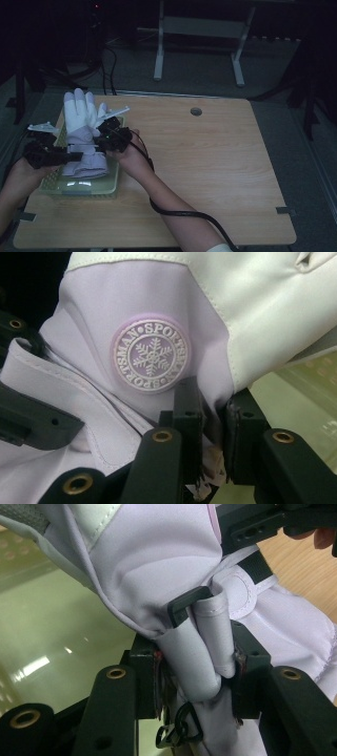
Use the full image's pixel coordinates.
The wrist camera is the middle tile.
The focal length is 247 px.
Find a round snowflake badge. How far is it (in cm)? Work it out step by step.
Pixel: (152, 357)
Edges: (125, 381), (176, 326)
Apparent span = √((176 − 125)² + (381 − 326)²) = 75 px
Physical span ≈ 2.7 cm
Depth = focal length × physical span ÷ apparent span = 247 × 2.7 ÷ 75 = 8.9 cm
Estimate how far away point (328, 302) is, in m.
0.078
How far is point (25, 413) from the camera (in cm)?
8.3
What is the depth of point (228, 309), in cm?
8.4
